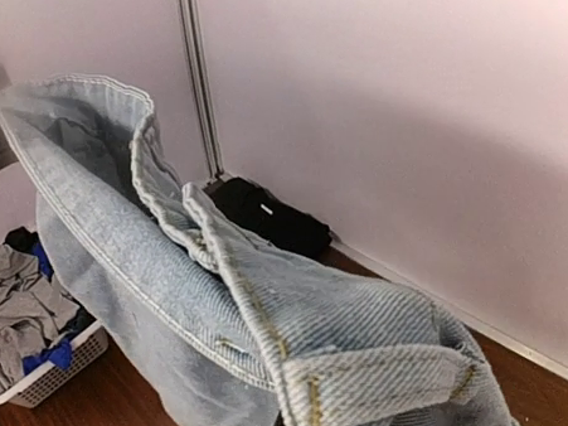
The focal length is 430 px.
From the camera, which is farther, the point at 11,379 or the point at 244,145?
the point at 244,145

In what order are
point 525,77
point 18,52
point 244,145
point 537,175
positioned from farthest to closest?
1. point 244,145
2. point 18,52
3. point 537,175
4. point 525,77

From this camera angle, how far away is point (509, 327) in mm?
635

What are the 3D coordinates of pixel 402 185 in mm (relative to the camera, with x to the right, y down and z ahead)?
(189, -42, 664)

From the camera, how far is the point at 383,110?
614 mm

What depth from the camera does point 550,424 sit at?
0.50m

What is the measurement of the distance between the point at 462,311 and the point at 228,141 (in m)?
0.63

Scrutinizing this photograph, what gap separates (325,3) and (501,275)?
500 millimetres

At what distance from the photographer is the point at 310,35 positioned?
641 mm

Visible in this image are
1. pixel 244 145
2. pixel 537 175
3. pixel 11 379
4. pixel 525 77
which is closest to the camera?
pixel 525 77

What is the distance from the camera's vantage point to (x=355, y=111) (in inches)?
25.88

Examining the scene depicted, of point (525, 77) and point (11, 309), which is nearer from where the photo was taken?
point (525, 77)

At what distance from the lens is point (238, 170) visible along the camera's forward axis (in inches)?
40.40

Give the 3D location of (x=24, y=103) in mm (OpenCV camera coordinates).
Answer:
(-156, -61, 217)

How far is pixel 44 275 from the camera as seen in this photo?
29.35 inches

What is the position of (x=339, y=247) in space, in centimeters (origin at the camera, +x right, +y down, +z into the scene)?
(10.9, 6.9, 83.9)

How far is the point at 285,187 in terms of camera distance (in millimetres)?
912

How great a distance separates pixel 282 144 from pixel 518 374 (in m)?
0.60

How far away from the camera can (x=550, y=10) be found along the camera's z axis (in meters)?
0.36

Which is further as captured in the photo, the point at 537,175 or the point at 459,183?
the point at 459,183

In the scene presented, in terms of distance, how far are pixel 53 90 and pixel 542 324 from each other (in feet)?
2.30

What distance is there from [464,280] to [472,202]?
0.516 ft

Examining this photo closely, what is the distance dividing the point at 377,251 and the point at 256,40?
0.45m
